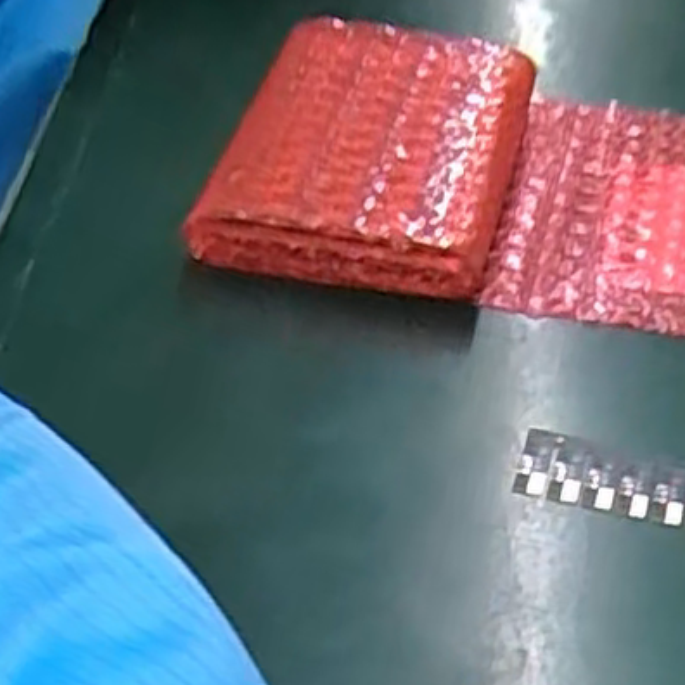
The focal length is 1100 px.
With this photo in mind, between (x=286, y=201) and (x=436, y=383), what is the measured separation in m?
0.077

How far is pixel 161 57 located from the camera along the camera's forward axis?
2.255ft

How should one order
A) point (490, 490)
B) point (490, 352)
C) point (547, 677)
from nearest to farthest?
point (547, 677)
point (490, 490)
point (490, 352)

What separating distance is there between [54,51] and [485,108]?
362 mm

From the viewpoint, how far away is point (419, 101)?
0.411 metres

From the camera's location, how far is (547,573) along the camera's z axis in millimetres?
292

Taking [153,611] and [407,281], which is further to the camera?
[407,281]

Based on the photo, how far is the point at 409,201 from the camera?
1.230 ft

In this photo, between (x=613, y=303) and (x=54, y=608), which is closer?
(x=54, y=608)

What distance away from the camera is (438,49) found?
43.1cm

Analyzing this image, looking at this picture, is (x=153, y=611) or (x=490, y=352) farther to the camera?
(x=490, y=352)

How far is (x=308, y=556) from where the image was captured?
303 mm

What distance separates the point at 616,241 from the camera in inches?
15.24

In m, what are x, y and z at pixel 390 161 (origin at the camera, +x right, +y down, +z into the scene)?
(0.018, -0.059, 0.388)

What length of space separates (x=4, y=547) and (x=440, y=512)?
0.432 feet

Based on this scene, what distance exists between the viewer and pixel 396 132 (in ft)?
1.310

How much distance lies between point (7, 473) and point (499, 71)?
0.257m

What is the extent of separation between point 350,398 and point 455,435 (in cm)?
3.7

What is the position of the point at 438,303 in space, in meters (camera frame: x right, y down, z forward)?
(0.033, -0.012, 0.370)

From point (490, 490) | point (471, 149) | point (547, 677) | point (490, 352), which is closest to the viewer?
point (547, 677)

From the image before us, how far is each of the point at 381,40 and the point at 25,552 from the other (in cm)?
28.0

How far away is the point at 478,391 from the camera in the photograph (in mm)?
344

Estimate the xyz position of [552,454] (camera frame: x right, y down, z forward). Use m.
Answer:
(0.062, 0.033, 0.321)
